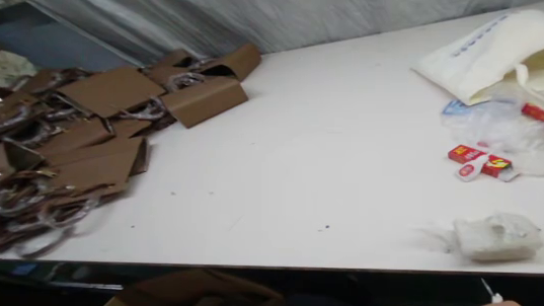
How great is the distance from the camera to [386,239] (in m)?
0.463

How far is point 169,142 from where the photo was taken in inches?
42.23

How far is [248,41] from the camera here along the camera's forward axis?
1.491 m

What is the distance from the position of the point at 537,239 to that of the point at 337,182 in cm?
35.1

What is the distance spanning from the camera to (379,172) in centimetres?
58.3

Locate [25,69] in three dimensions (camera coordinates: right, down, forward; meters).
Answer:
(-1.132, -0.531, 1.926)

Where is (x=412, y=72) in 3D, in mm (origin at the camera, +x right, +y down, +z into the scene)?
(416, -313, 876)

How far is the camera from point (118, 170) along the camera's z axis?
933 millimetres

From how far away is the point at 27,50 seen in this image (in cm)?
188.9

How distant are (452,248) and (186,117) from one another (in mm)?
905

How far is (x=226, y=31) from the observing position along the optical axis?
1539 mm

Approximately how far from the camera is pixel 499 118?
53.0 cm

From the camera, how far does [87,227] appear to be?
83.1 cm

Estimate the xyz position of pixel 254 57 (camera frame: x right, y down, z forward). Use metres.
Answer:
(-0.045, -0.532, 1.429)

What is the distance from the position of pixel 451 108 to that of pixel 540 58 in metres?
0.289
